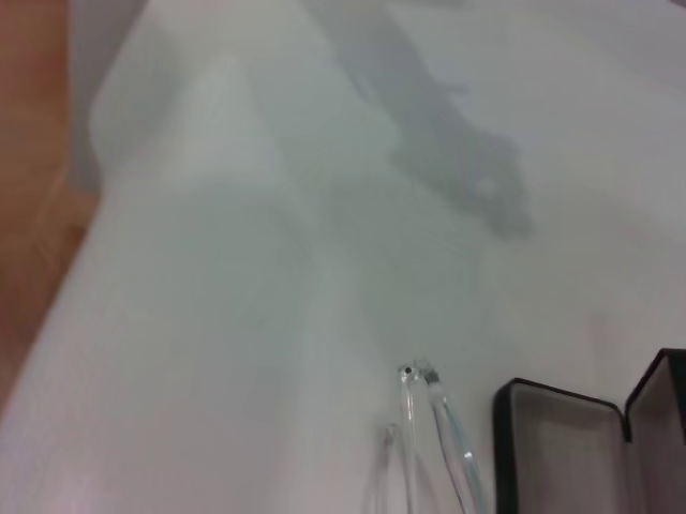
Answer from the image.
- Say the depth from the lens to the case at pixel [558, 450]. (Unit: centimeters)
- 29.8 centimeters.
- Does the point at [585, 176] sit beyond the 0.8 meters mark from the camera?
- No.
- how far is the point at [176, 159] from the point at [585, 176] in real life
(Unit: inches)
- 10.6 inches.
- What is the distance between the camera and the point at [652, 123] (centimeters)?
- 50.5 centimeters.
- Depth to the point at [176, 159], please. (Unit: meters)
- 0.318 meters.
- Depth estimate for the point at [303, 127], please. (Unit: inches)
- 14.3 inches.
